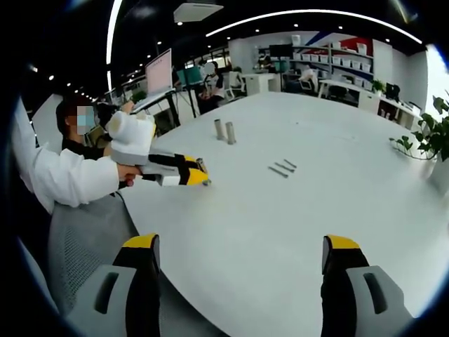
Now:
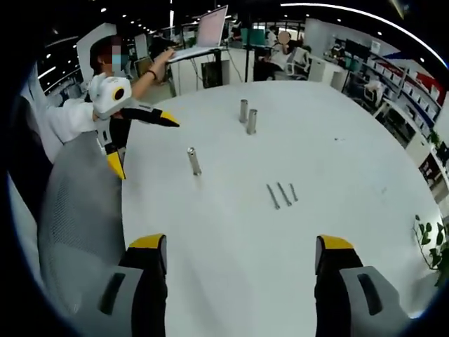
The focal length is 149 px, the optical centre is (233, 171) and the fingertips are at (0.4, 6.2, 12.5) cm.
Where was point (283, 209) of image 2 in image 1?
[290, 176]
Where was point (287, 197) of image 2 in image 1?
[288, 168]
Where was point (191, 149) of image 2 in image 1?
[199, 160]
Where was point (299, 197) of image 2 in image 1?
[297, 165]
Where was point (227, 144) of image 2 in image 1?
[219, 156]
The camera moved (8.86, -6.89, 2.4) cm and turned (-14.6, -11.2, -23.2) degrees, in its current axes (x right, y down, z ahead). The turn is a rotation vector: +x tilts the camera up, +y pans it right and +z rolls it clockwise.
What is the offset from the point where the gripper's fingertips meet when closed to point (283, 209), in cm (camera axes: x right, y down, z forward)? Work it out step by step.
In image 1: (290, 176)
Lens distortion: small
With the camera's turn undone = (290, 176) rotated by (14.6, 11.2, 23.2) degrees = (327, 168)
Disparity in x = 327 − 283 = 44 px
Pixels from centre = 327 − 233 = 94 px
Depth = (focal length × move right − pixels from centre × move ahead) / disparity = (149 × 8.86 − 94 × 2.4) / 44 = (1320.14 − 225.6) / 44 = 1094.54 / 44 = 24.9 cm
Right of the camera ≈ 8.8 cm
Down from the camera ≈ 6.7 cm
From the fingertips = (right, down, depth) − fingertips = (8.8, 6.7, 24.9) − (0.4, 6.2, 12.5) = (8.4, 0.5, 12.4) cm
Between the fingers? no
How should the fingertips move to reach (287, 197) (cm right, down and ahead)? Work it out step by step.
In image 1: (288, 168)
Lens distortion: small
With the camera's turn undone = (288, 168) rotated by (14.6, 11.2, 23.2) degrees = (329, 159)
Disparity in x = 329 − 287 = 42 px
Pixels from centre = 329 − 233 = 96 px
Depth = (focal length × move right − pixels from centre × move ahead) / disparity = (149 × 8.86 − 96 × 2.4) / 42 = (1320.14 − 230.4) / 42 = 1089.74 / 42 = 25.9 cm
Right of the camera ≈ 10.1 cm
Down from the camera ≈ 4.8 cm
From the fingertips = (right, down, depth) − fingertips = (10.1, 4.8, 25.9) − (0.4, 6.2, 12.5) = (9.7, -1.4, 13.4) cm
Between the fingers? no
